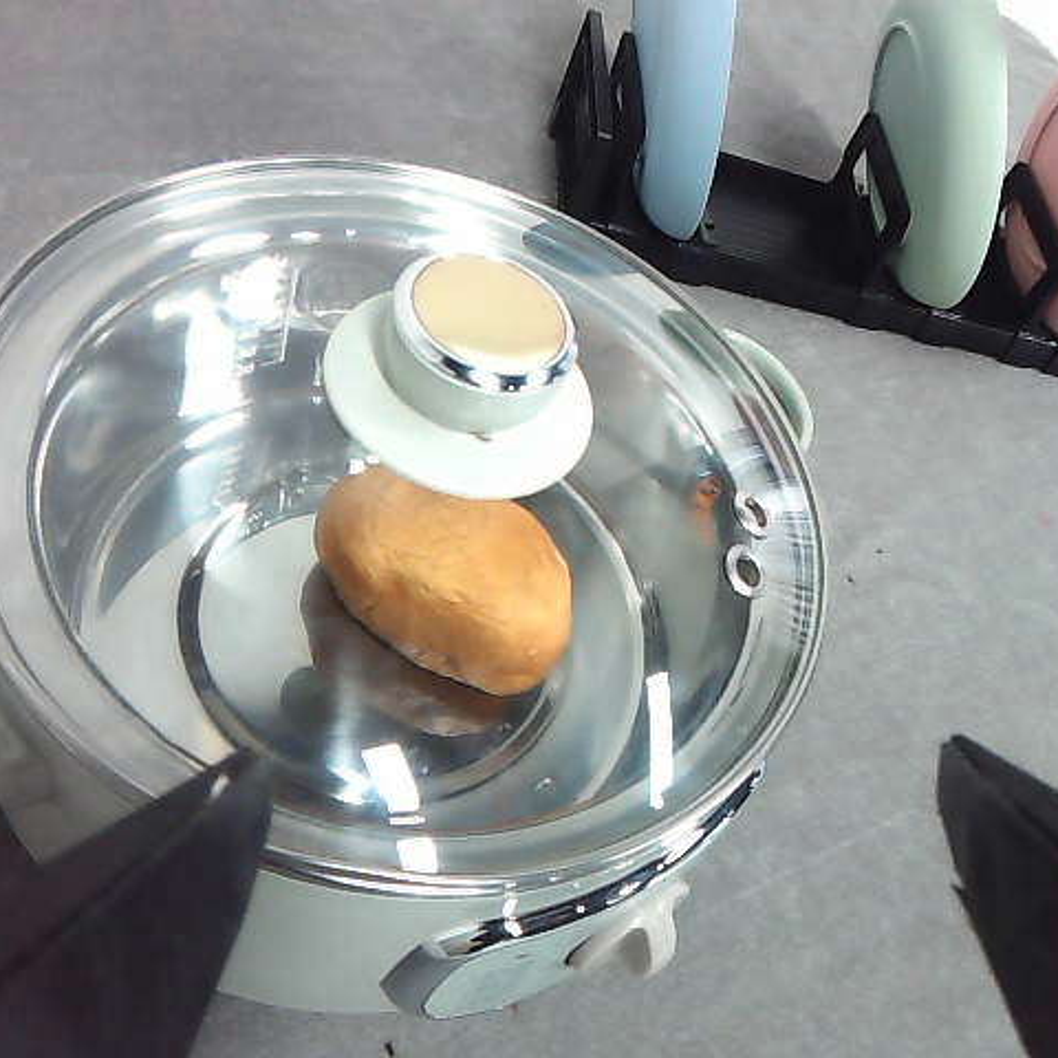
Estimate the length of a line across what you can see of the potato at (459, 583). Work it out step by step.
Real span ≈ 8.8 cm
Endpoints: (316, 536), (571, 621)
Apparent span = √((571 − 316)² + (621 − 536)²) = 269 px
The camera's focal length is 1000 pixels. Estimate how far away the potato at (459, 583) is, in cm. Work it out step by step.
Distance = focal length × real span ÷ apparent span = 1000 × 8.8 ÷ 269 = 32.7 cm
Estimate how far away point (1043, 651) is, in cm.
53.0
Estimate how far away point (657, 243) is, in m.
0.58
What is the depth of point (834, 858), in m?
0.42
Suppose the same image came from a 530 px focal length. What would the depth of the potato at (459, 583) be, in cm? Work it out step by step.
Distance = focal length × real span ÷ apparent span = 530 × 8.8 ÷ 269 = 17.3 cm
